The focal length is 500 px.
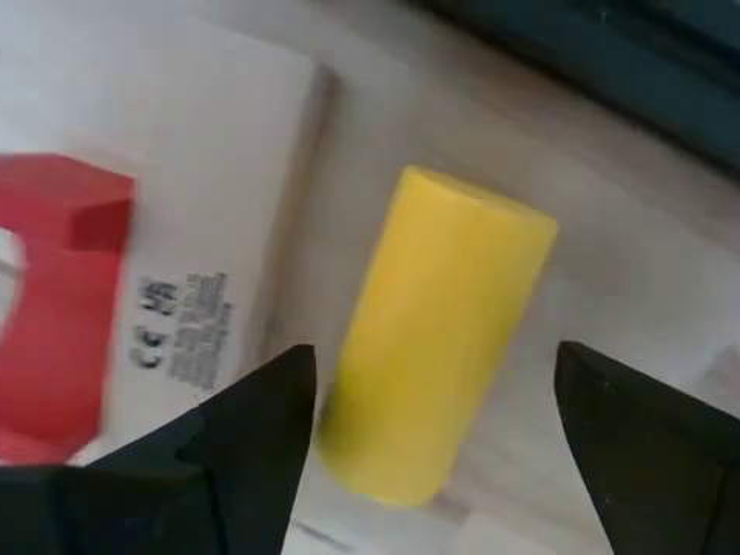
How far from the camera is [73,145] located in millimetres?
117

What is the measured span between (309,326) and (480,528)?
0.223ft

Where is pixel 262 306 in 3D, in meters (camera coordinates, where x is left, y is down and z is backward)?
(0.022, 0.006, -0.107)

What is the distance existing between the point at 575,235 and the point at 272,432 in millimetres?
72

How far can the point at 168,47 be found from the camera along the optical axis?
10.7 cm

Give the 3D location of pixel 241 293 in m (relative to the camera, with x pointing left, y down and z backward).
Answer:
(0.026, 0.003, -0.104)

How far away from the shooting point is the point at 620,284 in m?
0.105

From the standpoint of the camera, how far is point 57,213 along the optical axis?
90 mm

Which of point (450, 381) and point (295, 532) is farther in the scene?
point (295, 532)

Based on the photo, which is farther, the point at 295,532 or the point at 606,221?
the point at 295,532

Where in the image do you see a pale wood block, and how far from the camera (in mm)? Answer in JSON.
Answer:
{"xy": [222, 232], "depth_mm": 101}

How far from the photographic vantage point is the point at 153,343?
0.110 meters

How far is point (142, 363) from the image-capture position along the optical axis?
0.112m

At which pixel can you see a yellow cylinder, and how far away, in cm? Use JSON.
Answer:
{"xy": [438, 330], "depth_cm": 8.5}

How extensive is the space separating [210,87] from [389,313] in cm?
5.4

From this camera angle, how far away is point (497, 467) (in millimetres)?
121

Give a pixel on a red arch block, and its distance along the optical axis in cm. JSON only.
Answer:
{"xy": [22, 310], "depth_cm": 11.4}

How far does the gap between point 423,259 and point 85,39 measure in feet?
0.292

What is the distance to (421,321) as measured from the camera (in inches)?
3.37
